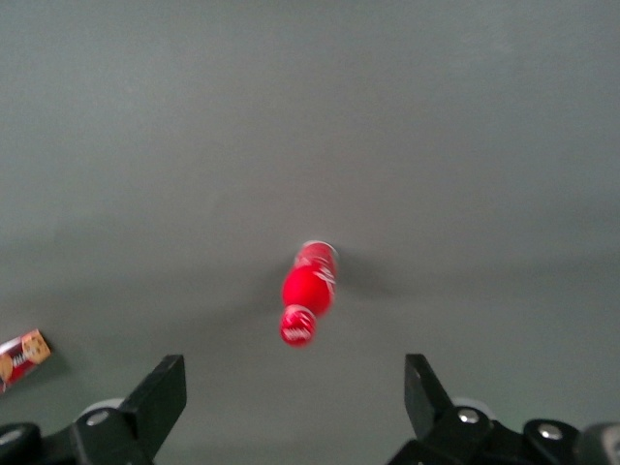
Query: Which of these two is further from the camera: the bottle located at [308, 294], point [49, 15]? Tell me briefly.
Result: Probably point [49, 15].
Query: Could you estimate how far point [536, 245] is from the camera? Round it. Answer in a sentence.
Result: It's roughly 47cm from the lens.
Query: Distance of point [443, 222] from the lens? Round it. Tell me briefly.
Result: Somewhere near 48cm.
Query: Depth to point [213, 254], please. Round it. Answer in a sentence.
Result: Point [213, 254] sits about 51cm away.
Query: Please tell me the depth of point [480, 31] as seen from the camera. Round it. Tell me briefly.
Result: 42cm from the camera.
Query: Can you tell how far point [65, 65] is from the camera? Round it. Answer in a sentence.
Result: It's roughly 46cm from the lens.
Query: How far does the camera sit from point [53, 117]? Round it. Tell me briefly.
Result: Around 48cm.
